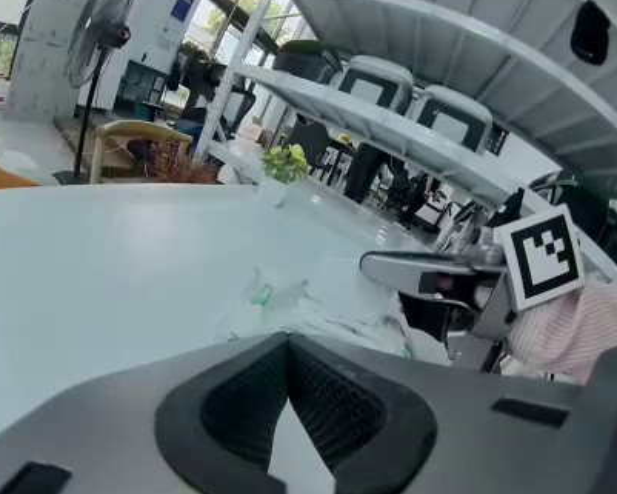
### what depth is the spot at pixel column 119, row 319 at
14.2 cm

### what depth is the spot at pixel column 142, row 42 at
213.7 cm

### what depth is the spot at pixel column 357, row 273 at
23.9 cm

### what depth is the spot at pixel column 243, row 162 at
85.5 cm

